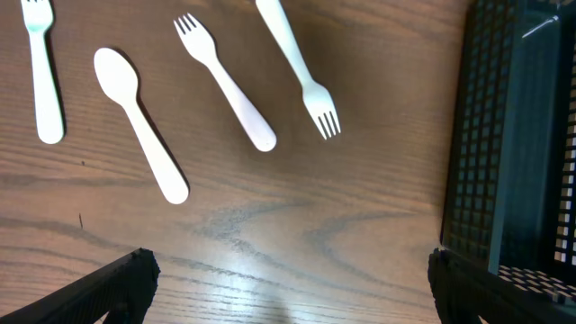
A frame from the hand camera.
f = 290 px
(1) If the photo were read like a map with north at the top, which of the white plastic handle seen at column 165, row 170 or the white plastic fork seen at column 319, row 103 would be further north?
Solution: the white plastic fork
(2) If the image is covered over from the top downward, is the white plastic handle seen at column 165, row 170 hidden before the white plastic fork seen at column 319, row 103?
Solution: no
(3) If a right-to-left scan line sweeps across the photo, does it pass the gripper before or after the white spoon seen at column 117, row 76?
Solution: before
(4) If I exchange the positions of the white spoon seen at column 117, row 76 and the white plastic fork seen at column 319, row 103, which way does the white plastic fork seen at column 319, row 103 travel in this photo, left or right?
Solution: left
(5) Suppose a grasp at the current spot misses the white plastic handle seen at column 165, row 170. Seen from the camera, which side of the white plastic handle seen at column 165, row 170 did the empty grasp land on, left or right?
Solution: right
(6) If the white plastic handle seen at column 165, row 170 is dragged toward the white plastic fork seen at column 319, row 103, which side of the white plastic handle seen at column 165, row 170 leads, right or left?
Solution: right
